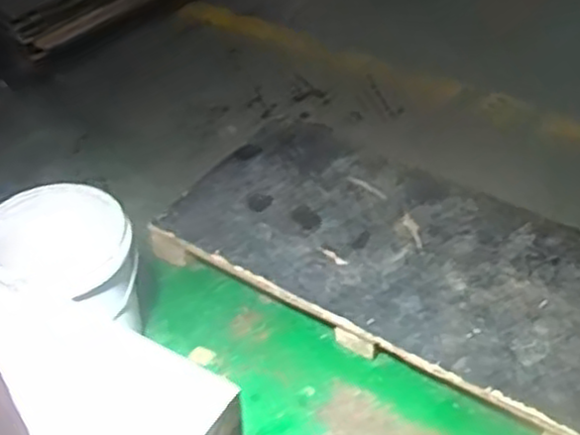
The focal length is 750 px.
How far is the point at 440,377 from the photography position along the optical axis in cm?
166.2

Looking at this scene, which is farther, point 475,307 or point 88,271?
point 475,307

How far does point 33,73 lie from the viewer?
272.8cm

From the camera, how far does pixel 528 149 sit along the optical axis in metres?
2.571

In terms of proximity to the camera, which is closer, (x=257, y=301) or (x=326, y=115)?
(x=257, y=301)

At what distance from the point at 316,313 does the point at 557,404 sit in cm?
56.9

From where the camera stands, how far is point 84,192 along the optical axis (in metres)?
1.639

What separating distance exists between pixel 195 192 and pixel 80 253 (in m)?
0.577

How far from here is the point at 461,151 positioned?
2535 millimetres

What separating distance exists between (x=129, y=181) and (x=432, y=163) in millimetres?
981

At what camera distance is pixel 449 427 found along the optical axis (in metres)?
1.662

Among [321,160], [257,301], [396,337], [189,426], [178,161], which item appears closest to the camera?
[189,426]

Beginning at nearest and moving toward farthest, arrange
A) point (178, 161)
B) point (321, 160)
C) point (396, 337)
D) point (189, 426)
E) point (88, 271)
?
point (189, 426) → point (88, 271) → point (396, 337) → point (321, 160) → point (178, 161)

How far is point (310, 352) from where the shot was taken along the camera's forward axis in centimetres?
179.1

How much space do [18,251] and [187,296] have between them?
1.667ft

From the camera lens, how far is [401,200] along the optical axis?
207.7cm

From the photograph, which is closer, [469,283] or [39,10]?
[469,283]

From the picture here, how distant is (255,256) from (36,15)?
4.126ft

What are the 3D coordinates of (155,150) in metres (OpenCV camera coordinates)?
(-0.433, -0.216, 2.464)

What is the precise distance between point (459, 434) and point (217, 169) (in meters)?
0.985

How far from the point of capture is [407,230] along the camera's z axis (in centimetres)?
198.2

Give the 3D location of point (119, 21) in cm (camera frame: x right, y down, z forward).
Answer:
(-61.2, -70.6, 278.2)

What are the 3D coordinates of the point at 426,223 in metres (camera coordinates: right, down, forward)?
(0.365, 0.016, 1.997)
